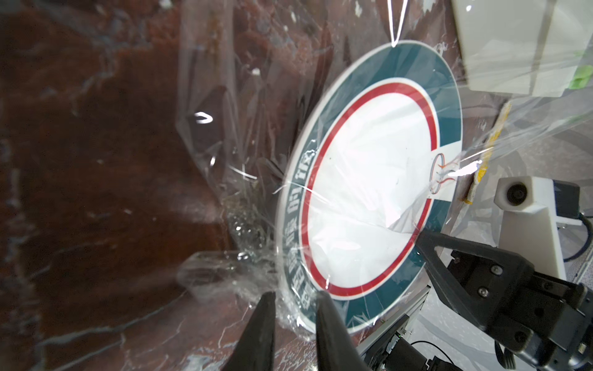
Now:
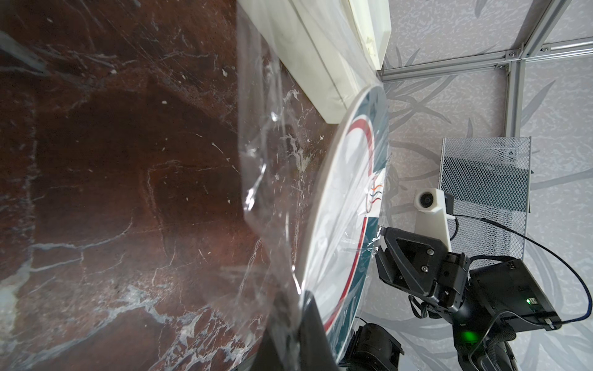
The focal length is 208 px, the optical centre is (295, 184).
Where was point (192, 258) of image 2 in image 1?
hidden
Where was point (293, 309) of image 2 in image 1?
moved
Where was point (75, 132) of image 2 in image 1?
[94, 143]
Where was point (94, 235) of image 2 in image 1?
[140, 307]
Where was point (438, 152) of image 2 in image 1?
out of view
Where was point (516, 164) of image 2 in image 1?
out of view
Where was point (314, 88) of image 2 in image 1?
[481, 40]
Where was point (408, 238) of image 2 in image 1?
moved
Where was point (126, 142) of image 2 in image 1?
[188, 153]
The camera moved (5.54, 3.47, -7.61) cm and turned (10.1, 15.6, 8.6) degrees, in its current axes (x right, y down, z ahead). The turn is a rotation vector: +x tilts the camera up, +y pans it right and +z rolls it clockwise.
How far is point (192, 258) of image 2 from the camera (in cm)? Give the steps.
In image 1: hidden, so can't triangulate
Depth by eye ≈ 18.4 cm
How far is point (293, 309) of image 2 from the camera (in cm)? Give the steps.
In image 1: it moved, so can't triangulate
Depth by eye ≈ 7.5 cm
